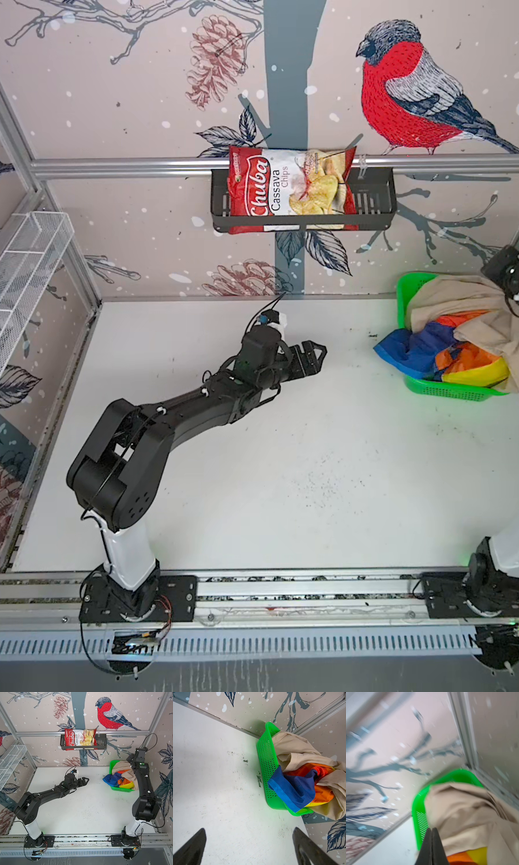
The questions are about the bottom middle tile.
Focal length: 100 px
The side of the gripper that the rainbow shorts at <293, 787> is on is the right.
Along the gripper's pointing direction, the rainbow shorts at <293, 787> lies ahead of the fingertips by 15.6cm.
